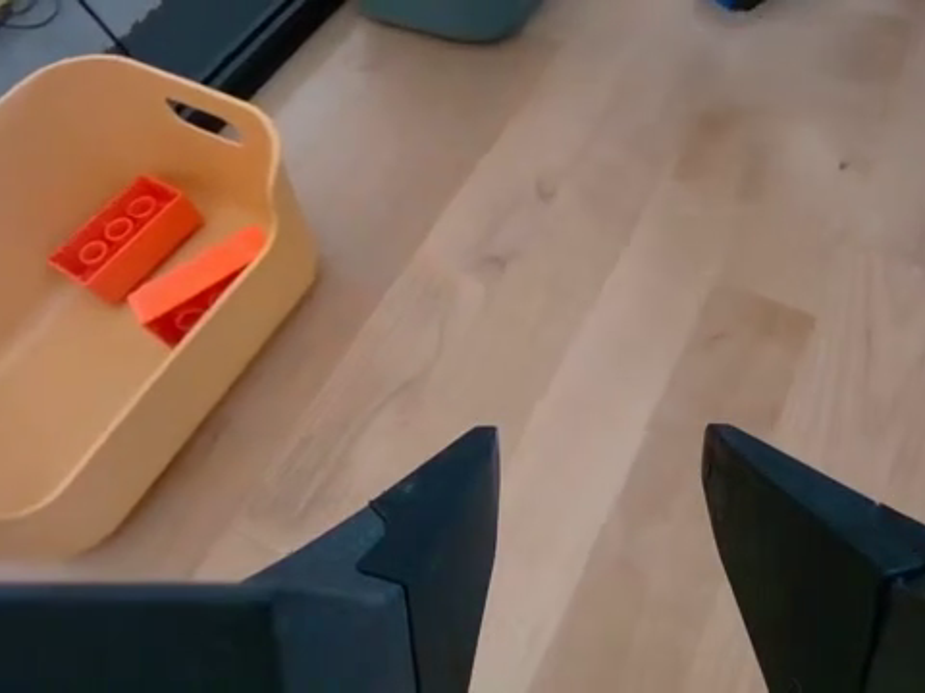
- I'd like the distance from the camera to the orange-red block seen at x=147, y=220. (in centimetres) Round it.
- 31 centimeters.
- Please estimate how far the orange-red block seen at x=147, y=220 lies from the orange tray seen at x=66, y=405. (in centimetres) Round it.
- 10 centimeters.
- How long is the orange-red block seen at x=147, y=220 at its longest point in centimetres? Round it.
- 6 centimeters.
